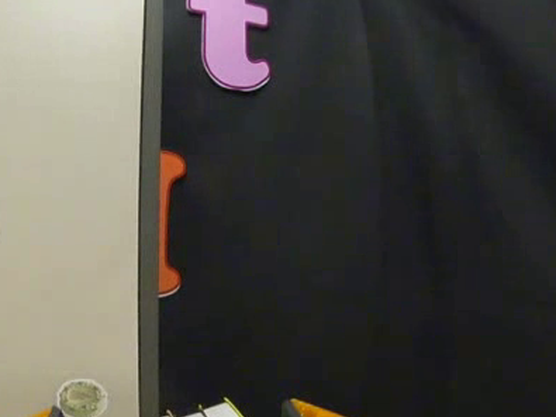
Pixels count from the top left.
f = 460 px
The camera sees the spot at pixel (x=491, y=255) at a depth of 81.9cm.
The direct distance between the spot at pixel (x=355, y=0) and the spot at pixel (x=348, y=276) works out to 81.8cm.
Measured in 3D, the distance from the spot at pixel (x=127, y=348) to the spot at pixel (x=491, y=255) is 73.2cm.
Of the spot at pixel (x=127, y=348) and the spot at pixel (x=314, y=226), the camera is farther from the spot at pixel (x=314, y=226).
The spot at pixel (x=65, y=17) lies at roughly 30.9cm from the camera.
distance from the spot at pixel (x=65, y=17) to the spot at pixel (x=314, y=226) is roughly 74.6cm
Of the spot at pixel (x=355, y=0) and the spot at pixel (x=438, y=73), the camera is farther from the spot at pixel (x=355, y=0).
